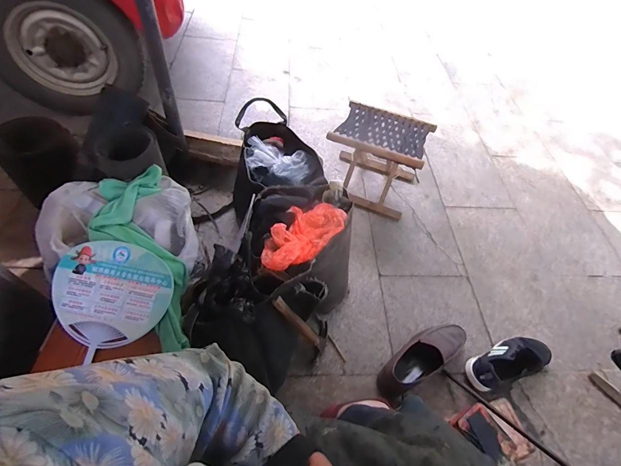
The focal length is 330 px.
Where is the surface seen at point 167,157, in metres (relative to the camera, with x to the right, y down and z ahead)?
(-0.506, -0.266, 1.155)

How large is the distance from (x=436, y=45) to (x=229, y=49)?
1.339 m

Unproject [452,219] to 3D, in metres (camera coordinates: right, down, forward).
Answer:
(0.530, -0.049, 1.214)

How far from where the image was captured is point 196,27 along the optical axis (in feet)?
6.951

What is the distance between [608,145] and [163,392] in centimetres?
207.7

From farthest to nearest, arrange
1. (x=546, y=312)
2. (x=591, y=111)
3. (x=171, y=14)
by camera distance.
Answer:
(x=591, y=111)
(x=171, y=14)
(x=546, y=312)

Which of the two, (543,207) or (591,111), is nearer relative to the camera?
(543,207)

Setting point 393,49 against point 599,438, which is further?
point 393,49

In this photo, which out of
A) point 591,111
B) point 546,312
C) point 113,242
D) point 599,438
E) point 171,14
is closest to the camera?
point 113,242

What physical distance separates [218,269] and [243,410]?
38.1 cm

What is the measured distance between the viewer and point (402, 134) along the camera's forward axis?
109.1 cm

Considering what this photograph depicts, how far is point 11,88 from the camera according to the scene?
63.39 inches

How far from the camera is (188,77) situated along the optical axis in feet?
5.639

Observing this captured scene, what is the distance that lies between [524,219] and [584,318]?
0.392m

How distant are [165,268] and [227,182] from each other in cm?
66.2

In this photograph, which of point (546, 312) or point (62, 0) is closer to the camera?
point (546, 312)

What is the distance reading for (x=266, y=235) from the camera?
0.853 meters

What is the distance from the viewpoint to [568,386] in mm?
889

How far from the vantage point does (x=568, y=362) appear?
3.044 ft

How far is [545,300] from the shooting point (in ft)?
3.395

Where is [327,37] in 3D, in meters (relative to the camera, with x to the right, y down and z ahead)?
(0.102, -1.190, 1.988)

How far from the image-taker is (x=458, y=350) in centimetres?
88.9

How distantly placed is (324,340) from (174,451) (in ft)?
2.152
